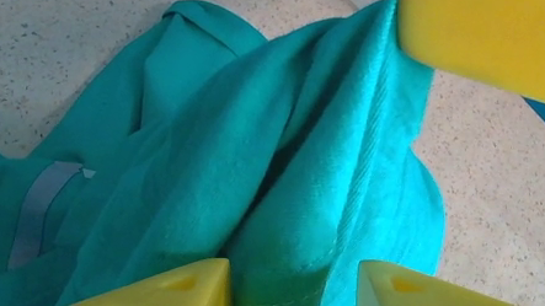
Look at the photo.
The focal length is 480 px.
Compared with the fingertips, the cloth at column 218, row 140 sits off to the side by 15 mm to the left.
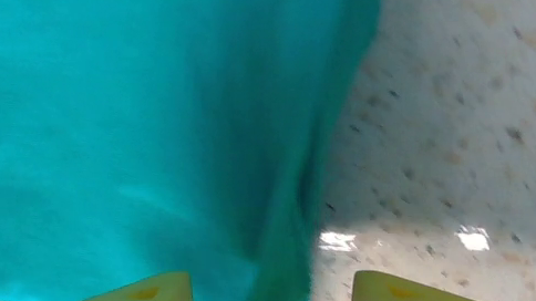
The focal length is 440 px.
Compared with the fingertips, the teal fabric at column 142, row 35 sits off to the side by 34 mm to the left.
